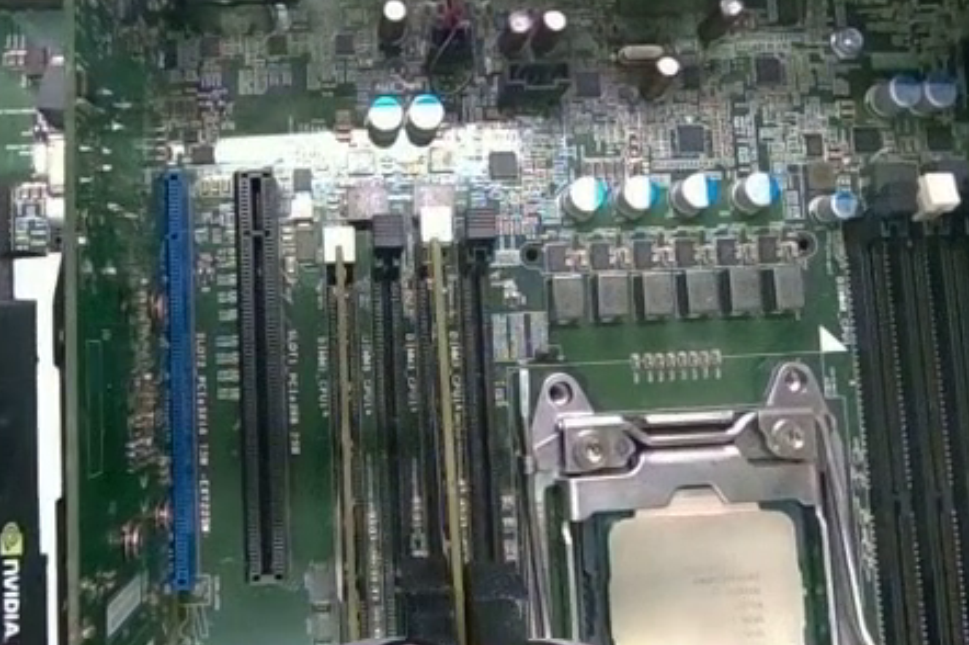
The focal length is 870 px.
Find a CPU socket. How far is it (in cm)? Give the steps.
Location: (704, 584)
Endpoints: (530, 552), (859, 540)
Span in pixels = √((859 - 530)² + (552 - 540)²) = 329 px
Physical span ≈ 7.6 cm
Depth = focal length × physical span / span in pixels = 870 × 7.6 / 329 = 20.1 cm
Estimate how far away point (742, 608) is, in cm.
19.1
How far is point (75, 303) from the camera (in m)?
0.129
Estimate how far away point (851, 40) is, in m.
0.213
